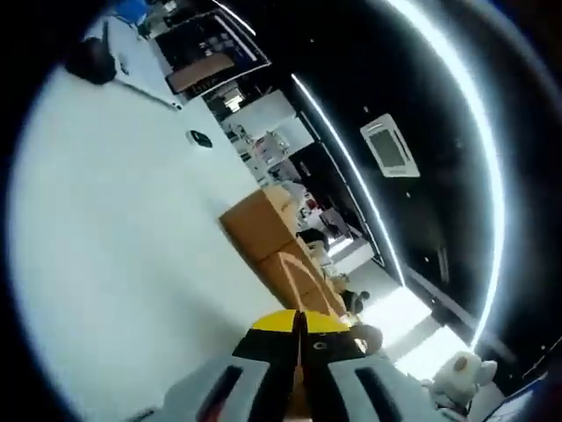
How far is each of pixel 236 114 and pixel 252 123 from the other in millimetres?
426

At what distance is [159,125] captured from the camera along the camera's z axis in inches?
8.56

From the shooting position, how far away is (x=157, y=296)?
0.10 m

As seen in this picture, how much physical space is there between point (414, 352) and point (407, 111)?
4.51m

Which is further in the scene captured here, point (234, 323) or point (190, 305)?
point (234, 323)

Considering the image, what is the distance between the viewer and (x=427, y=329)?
2972 millimetres

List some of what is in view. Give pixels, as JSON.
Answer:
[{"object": "white table", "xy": [114, 229]}]

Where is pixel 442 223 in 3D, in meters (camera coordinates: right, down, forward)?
(2.263, -0.037, 2.185)

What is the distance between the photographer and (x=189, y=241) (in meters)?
0.17

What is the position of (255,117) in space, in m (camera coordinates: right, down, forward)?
(-0.835, -2.324, 3.405)

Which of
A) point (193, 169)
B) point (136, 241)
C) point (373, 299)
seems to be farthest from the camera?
point (373, 299)

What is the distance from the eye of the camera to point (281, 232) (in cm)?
30.2

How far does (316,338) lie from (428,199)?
117.17 inches

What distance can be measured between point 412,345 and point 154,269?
4.75 meters

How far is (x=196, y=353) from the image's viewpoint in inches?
3.63

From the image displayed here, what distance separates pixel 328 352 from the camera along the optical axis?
0.07 m

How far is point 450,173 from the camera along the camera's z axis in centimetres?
159.8

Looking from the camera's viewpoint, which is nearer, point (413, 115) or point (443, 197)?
point (413, 115)
